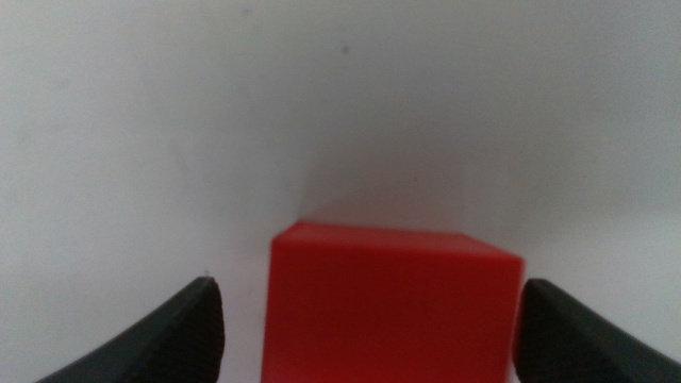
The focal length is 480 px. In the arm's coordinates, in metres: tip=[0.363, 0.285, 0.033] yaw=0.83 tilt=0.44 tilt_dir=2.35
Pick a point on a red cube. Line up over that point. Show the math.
Red cube: at (394, 309)
Where the gripper would land: (363, 323)
Offset right in the image ≈ 0.005 m
Offset up in the image ≈ 0.006 m
Image right, in the arm's axes = (cos(yaw), sin(yaw)) = (cos(0.83), sin(0.83)) = (0.675, 0.738)
Image up, in the arm's axes = (-sin(yaw), cos(yaw)) = (-0.738, 0.675)
Move = offset right × image right + offset up × image up = 0.005 × (0.675, 0.738) + 0.006 × (-0.738, 0.675) = (-0.001, 0.008) m
Goal = tip + move = (0.363, 0.285) + (-0.001, 0.008) = (0.362, 0.293) m
Length of the move = √((-0.001)² + 0.008²) = 0.008 m
Already lined up (within 0.02 m)? 0.008 < 0.02, so yes
